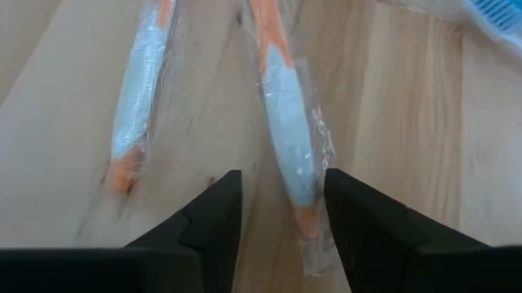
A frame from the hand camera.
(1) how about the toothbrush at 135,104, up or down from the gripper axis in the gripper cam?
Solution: up
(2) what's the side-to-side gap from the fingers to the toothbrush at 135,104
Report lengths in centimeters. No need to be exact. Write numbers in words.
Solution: six centimetres left
